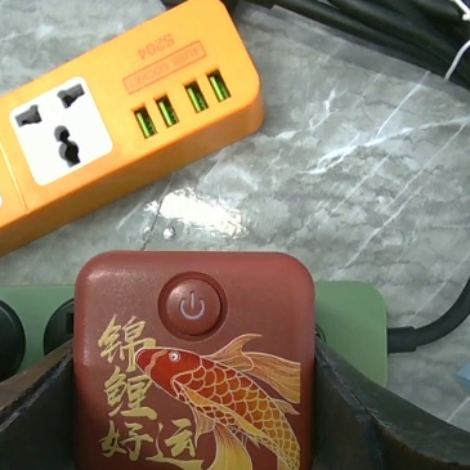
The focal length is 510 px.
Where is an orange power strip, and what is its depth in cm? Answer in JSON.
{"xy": [166, 94], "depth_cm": 19.4}
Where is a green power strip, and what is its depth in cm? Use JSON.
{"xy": [352, 317], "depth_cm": 19.0}
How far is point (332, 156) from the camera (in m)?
0.215
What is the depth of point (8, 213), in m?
0.200
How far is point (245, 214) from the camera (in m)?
0.219
